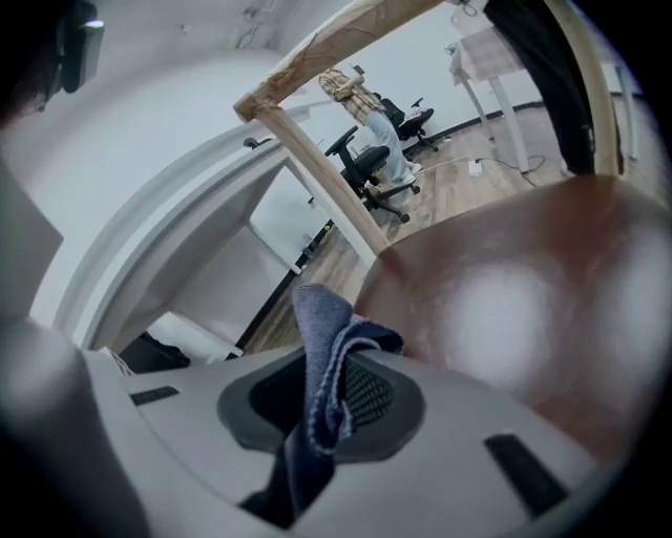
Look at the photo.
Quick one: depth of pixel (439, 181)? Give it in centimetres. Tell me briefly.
The camera's distance to pixel (439, 181) comes out to 99.0 cm.
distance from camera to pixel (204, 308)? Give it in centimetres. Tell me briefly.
Pixel (204, 308) sits 105.3 cm from the camera.
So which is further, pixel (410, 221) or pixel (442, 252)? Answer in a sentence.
Given pixel (410, 221) and pixel (442, 252), the farther one from the lens is pixel (410, 221).
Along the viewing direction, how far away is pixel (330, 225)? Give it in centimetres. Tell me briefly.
The image puts pixel (330, 225) at a depth of 185.1 cm.
